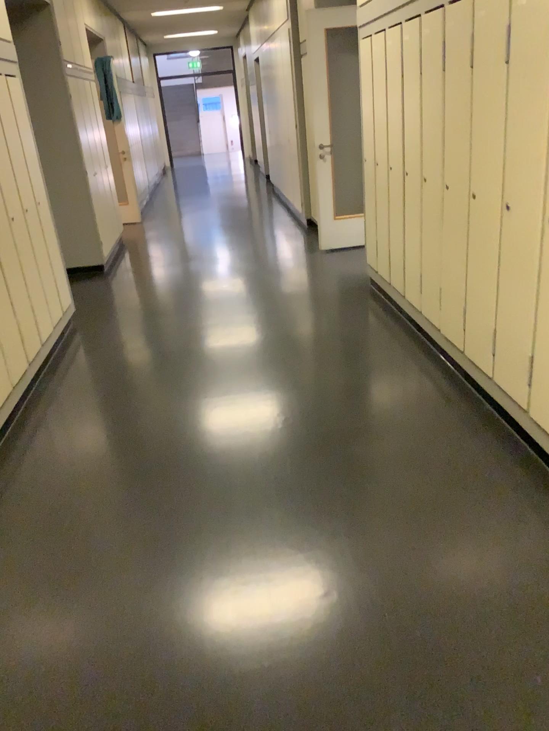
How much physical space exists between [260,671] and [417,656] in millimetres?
438

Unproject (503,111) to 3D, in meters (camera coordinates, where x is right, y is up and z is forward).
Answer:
(0.87, 0.93, 2.31)

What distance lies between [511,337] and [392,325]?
5.09 feet

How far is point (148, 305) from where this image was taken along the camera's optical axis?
4910 millimetres

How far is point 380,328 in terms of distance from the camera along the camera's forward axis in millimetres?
3994

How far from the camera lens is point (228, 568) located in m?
2.07

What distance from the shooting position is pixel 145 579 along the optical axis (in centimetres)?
206

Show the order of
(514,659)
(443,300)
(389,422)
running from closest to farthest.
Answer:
(514,659)
(389,422)
(443,300)

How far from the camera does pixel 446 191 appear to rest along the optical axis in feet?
9.80

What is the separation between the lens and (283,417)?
3012 millimetres

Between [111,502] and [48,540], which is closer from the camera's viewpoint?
[48,540]

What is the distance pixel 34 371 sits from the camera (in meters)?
3.64

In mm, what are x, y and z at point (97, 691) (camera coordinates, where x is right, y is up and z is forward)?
(-482, -915, 1670)

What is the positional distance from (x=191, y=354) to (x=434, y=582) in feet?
7.62

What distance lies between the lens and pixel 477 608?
1822 millimetres

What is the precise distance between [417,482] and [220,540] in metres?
0.81

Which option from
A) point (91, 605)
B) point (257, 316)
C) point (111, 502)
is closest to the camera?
point (91, 605)

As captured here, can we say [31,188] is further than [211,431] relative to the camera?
Yes

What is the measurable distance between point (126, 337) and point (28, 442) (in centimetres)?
140

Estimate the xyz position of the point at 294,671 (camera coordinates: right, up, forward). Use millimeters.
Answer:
(59, -869, 1687)

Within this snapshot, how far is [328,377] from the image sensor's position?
3379 millimetres

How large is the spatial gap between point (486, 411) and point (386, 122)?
204cm

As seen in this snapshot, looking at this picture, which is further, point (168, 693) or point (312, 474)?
point (312, 474)
